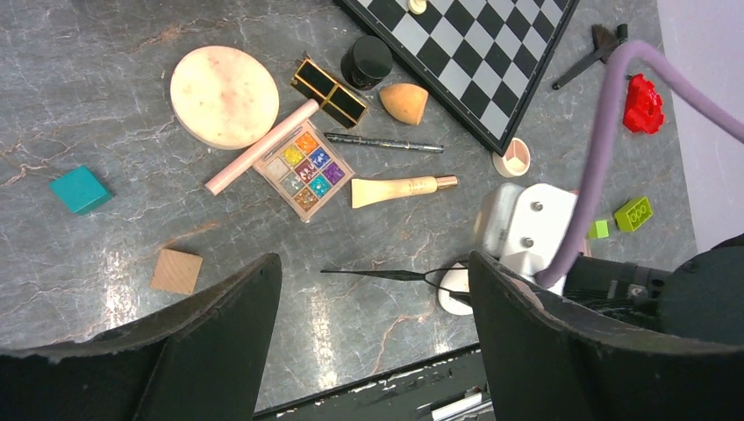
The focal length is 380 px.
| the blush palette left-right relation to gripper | Left. |
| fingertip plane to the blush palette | 0.181 metres. |
